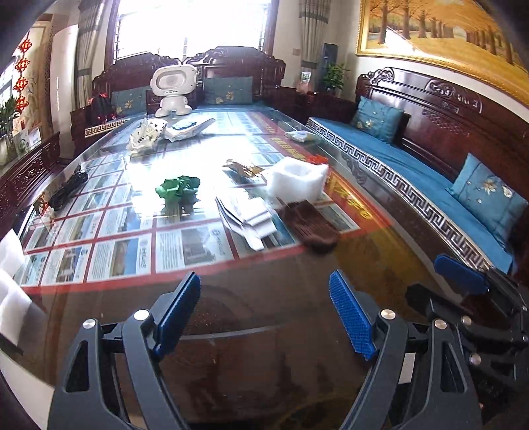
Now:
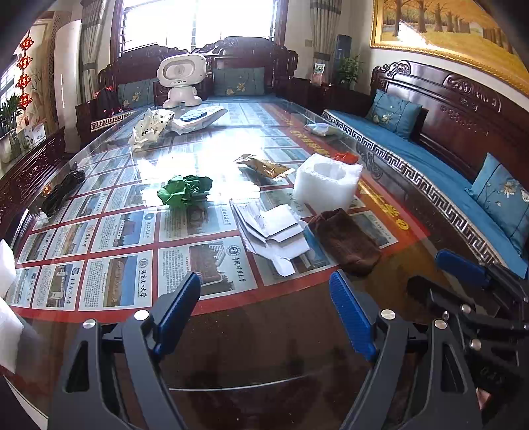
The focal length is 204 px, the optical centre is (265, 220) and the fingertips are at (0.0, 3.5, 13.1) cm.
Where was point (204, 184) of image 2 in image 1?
[194, 182]
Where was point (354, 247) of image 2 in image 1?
[315, 230]
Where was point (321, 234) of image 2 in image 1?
[287, 220]
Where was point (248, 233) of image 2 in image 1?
[228, 218]
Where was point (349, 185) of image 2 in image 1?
[314, 182]
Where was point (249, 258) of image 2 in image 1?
[228, 237]
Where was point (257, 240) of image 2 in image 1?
[235, 224]
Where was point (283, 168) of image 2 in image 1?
[259, 169]
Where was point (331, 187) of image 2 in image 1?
[297, 182]
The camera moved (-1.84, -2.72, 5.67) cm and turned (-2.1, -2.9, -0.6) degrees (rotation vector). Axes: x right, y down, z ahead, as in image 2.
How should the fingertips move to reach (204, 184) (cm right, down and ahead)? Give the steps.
Same point in image 1: (194, 182)
Lens distortion: too large to triangulate
Depth by eye ≈ 27.1 cm
Right of the camera ≈ -8.5 cm
Down from the camera ≈ -5.1 cm
From the fingertips = (right, down, depth) − fingertips = (-8.5, -5.1, 27.1) − (0.0, 3.5, 13.1) = (-8.5, -8.6, 14.0) cm
Would the fingertips close on that exact spot? no
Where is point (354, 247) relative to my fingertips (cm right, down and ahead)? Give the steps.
Same point in image 1: (315, 230)
Lens distortion: too large to triangulate
Depth by eye ≈ 21.6 cm
Right of the camera ≈ 10.2 cm
Down from the camera ≈ 3.1 cm
From the fingertips = (right, down, depth) − fingertips = (10.2, 3.1, 21.6) − (0.0, 3.5, 13.1) = (10.2, -0.4, 8.5) cm
Would the fingertips close on that exact spot? no
